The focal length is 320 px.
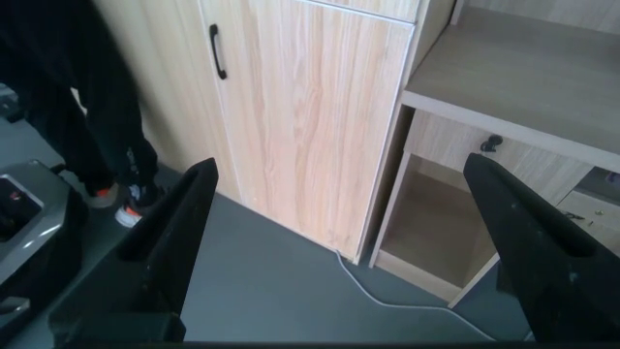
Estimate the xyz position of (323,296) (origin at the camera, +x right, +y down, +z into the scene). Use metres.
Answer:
(0.047, 0.363, 1.034)

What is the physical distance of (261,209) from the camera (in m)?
1.114

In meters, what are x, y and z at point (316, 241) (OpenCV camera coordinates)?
(0.027, 0.208, 1.146)

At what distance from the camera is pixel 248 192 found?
1.072 meters

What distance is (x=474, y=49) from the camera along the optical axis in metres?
0.660

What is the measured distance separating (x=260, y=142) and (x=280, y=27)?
327mm

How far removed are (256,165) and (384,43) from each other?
531mm

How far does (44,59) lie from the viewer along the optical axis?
778 millimetres

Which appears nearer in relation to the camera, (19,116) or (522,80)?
(522,80)

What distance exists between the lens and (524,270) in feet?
0.303

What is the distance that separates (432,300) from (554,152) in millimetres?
678

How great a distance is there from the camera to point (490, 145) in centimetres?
55.3

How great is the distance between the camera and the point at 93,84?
837 millimetres

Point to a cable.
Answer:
(383,303)

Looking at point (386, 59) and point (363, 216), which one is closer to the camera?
point (386, 59)

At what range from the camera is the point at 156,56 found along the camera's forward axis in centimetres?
83.9

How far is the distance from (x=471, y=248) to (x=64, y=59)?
125.1cm

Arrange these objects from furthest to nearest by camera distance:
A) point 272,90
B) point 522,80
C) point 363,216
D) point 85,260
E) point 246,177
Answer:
point 85,260
point 246,177
point 363,216
point 272,90
point 522,80
